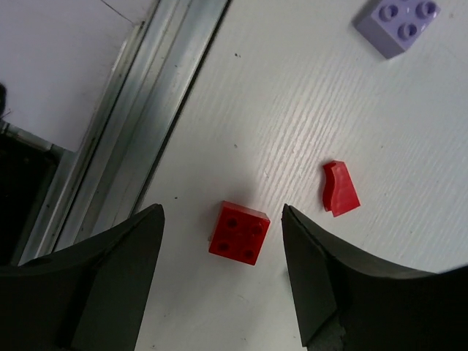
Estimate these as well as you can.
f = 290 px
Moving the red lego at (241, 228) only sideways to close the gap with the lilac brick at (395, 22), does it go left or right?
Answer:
right
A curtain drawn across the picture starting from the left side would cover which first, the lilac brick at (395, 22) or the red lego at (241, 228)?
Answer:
the red lego
